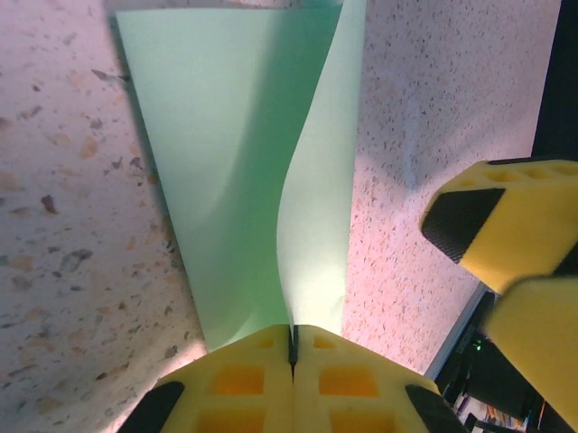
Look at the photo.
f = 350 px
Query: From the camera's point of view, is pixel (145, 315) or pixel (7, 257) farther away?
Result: pixel (145, 315)
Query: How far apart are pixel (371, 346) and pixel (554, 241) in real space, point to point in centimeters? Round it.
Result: 11
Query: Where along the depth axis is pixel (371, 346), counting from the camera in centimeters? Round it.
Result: 19
